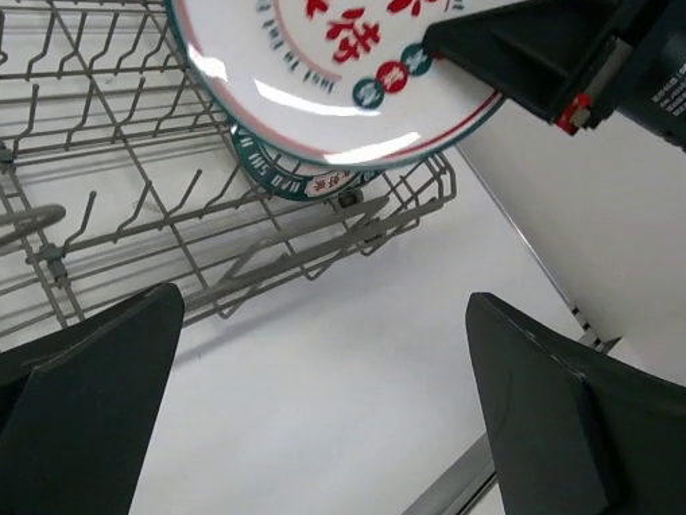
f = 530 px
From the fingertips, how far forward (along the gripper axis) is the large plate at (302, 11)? Projected onto the approach axis, the distance from the fingertips to the large plate at (302, 11) comes to 0.182 meters.
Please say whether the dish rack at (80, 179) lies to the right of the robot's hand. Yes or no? no
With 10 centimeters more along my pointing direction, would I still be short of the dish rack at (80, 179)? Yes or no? yes
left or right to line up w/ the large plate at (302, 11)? To bring the tool in line with the large plate at (302, 11), nudge it left.
